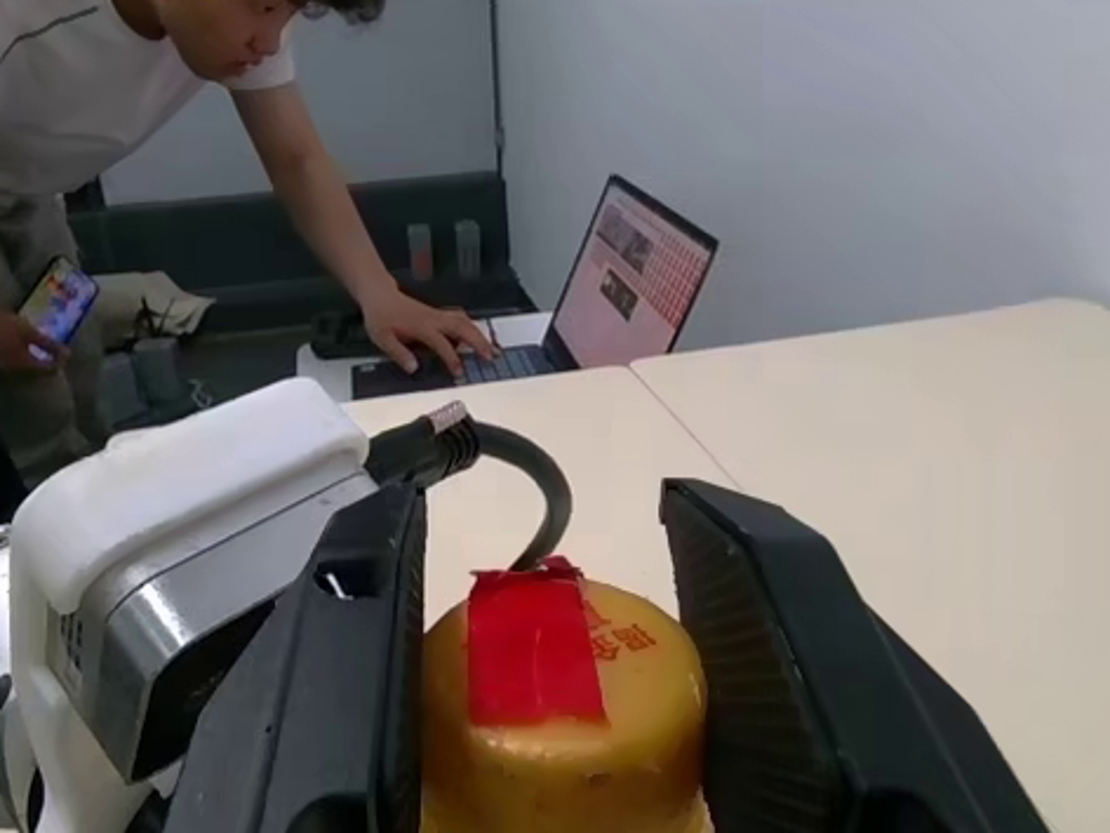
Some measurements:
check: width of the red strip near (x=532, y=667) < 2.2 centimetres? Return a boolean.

True

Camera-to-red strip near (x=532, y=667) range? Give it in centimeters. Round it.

8

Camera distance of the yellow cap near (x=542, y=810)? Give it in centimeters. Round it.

8

